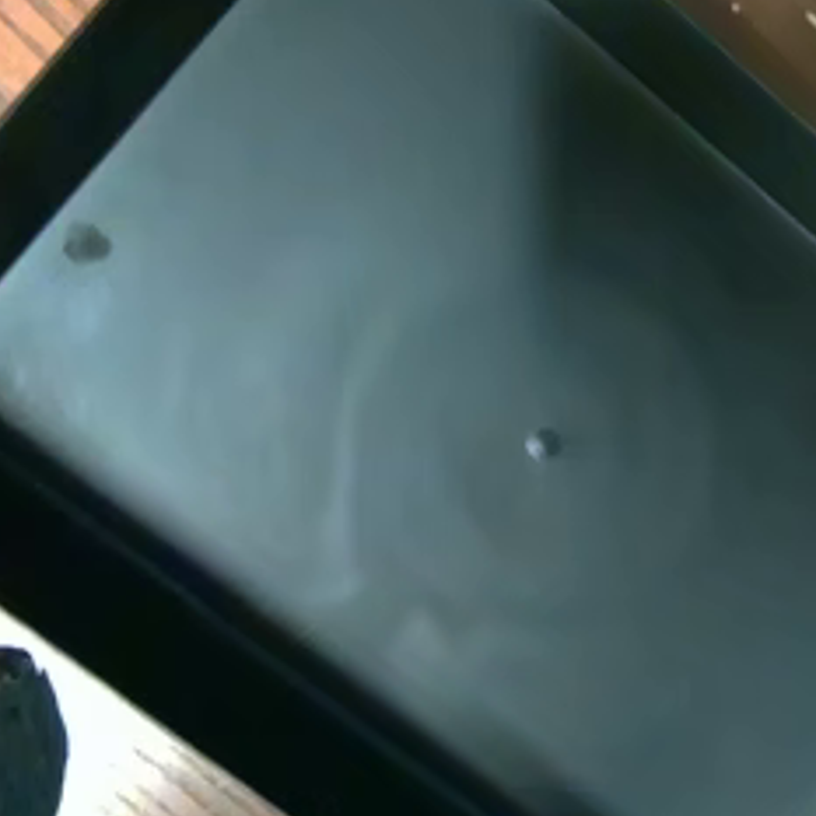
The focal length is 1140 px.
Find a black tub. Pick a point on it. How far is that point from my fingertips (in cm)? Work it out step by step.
Where the fingertips would meet: pixel (564, 705), depth: about 9.5 cm
Black tub: pixel (408, 369), depth: about 27.8 cm
Forward = object depth - fingertip depth = 27.8 - 9.5 = 18.3 cm
Right of the fingertips: about -4.0 cm
Down from the fingertips: about -1.8 cm
Total distance = sqrt(forward^2 + right^2 + down^2) = sqrt(18.3^2 + (-4.0)^2 + (-1.8)^2) = 18.8 cm
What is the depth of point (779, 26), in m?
0.283
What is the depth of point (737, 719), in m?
0.294
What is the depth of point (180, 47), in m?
0.262
